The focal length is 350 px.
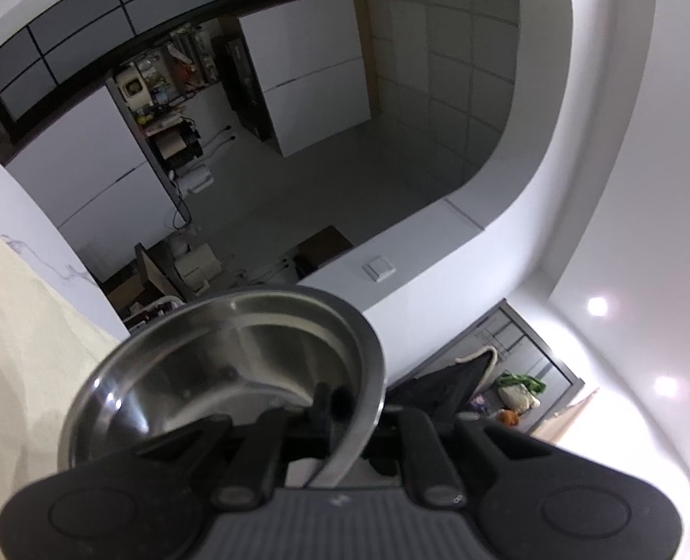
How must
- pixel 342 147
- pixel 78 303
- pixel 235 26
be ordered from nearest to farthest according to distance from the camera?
pixel 78 303
pixel 235 26
pixel 342 147

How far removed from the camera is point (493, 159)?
1.40 metres

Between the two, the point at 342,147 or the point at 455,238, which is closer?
the point at 455,238

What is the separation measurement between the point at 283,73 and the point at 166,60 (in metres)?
0.68

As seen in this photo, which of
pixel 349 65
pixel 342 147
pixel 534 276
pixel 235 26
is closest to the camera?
pixel 235 26

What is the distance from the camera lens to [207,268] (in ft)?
6.58

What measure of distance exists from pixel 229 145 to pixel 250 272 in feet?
2.96

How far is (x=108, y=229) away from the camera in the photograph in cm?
154.8

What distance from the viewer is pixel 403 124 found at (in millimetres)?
2159

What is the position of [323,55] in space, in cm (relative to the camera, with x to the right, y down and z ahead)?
(-11.8, -130.9, 173.5)

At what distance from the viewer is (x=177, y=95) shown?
1.67 m

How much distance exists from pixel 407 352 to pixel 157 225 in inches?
58.27

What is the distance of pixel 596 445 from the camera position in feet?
4.89

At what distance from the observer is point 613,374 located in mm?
1672

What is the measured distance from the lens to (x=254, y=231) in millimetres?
2566

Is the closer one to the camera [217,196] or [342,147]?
[217,196]

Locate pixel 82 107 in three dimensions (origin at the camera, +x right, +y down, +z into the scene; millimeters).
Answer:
(-1129, -787, 1074)

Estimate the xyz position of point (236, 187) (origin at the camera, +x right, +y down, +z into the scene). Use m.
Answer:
(-0.783, -0.683, 2.423)

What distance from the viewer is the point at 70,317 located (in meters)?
0.26

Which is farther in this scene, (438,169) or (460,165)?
(438,169)

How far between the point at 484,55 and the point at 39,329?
1.81 metres

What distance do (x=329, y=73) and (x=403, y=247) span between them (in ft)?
4.22

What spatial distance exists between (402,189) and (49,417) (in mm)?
2717
